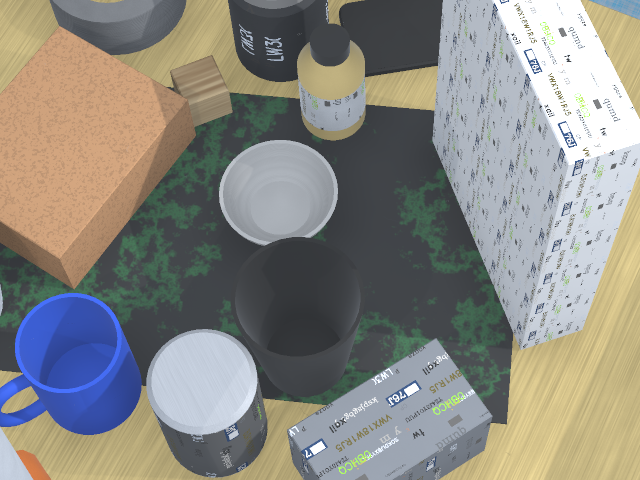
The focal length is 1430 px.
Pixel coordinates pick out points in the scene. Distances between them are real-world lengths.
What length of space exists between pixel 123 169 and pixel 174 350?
0.181 metres

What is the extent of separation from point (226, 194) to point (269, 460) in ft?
0.683

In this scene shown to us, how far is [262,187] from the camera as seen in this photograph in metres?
1.121

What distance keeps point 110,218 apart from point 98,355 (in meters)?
0.105

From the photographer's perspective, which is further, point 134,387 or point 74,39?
point 74,39

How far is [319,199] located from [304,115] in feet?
0.237

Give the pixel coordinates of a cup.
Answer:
(299,312)

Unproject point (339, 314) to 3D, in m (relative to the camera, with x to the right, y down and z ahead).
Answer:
(0.014, 0.054, 1.040)

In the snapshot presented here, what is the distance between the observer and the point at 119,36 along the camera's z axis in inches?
45.71

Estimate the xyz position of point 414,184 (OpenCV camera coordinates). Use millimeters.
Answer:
(74, -44, 1122)

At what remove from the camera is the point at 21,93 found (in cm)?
110.3

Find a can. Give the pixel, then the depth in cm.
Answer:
(208,402), 93.5 cm

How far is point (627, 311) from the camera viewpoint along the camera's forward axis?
1072 millimetres

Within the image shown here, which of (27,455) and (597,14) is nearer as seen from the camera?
(27,455)

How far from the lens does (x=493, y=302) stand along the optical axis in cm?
107.7

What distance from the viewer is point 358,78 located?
3.541 feet

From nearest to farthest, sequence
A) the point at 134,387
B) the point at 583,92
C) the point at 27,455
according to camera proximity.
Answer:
the point at 583,92 → the point at 27,455 → the point at 134,387

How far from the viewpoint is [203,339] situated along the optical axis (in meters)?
0.954

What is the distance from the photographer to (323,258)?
99.3 cm
